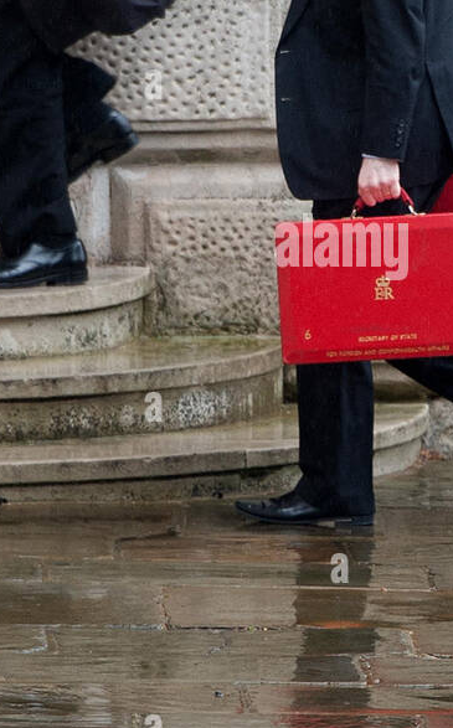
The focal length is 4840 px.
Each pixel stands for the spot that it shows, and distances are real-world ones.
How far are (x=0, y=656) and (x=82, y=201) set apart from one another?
509 centimetres

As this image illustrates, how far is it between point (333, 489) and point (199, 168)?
8.97 ft

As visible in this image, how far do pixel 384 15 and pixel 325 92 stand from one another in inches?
18.5

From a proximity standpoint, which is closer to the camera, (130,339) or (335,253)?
(335,253)

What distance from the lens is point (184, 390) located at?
1321 centimetres

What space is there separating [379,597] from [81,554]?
3.27 feet

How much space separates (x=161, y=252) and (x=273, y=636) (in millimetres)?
4602

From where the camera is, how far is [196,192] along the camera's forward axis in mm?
14431

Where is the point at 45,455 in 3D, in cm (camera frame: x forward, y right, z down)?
(1249, -47, 24)

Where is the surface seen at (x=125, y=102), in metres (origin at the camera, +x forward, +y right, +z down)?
(14.38, -0.30, -0.78)

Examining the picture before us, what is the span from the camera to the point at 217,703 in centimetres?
893

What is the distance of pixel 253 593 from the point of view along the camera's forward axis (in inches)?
419

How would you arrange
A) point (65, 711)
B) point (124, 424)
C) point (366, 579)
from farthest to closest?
point (124, 424)
point (366, 579)
point (65, 711)

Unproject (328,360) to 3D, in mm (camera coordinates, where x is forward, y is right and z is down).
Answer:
(11147, 234, -9)

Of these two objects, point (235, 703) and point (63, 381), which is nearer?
point (235, 703)

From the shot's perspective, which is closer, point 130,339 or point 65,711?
point 65,711

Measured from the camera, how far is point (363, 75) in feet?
37.7

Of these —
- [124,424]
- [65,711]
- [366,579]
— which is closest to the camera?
[65,711]

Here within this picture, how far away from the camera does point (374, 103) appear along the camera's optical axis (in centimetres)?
1109

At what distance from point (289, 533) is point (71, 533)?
0.54m

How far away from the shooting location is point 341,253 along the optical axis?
36.0 ft

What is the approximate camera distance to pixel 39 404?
12822 mm

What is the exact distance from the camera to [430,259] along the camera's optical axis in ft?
36.0
